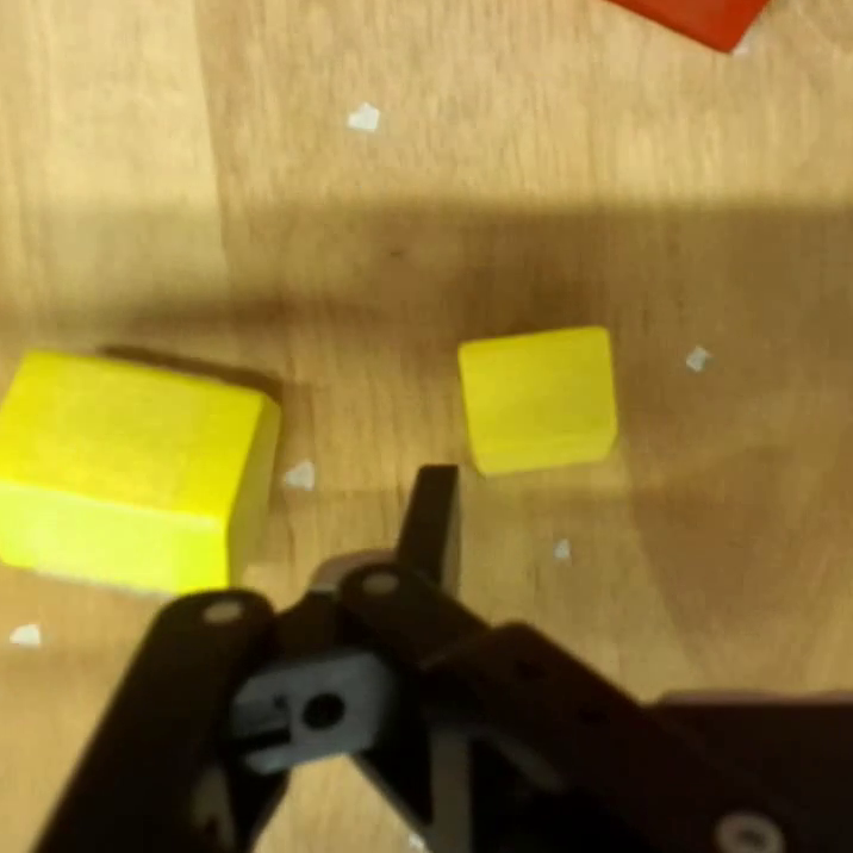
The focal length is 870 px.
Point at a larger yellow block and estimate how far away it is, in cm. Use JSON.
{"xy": [124, 472], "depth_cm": 15.2}
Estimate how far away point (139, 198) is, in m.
0.168
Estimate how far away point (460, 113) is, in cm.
16.8
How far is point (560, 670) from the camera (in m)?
0.091
